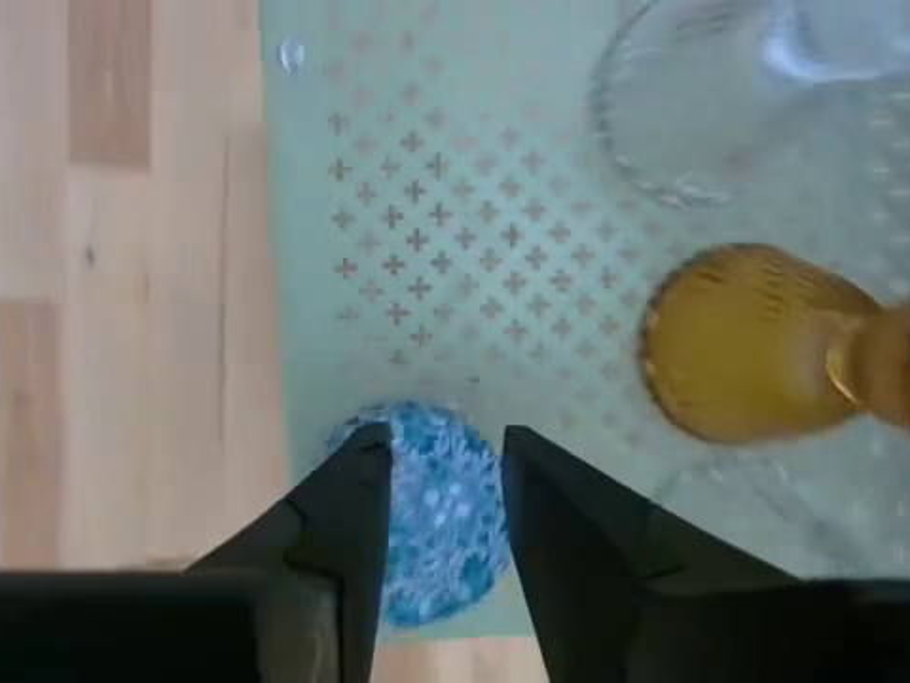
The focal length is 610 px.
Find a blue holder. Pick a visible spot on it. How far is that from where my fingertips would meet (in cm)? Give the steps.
Where the fingertips would meet: at (449, 448), depth ~ 10.9 cm
Blue holder: at (423, 513), depth ~ 18.9 cm
Ahead = object depth - fingertip depth = 18.9 - 10.9 = 8.0 cm
Right of the fingertips ~ 0.0 cm
Down from the fingertips ~ 3.4 cm
Straight-line distance = sqrt(ahead**2 + right**2 + down**2) = sqrt(8.0**2 + 0.0**2 + 3.4**2) = 8.7 cm
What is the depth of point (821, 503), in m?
0.21
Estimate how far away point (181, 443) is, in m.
0.35
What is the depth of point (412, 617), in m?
0.20
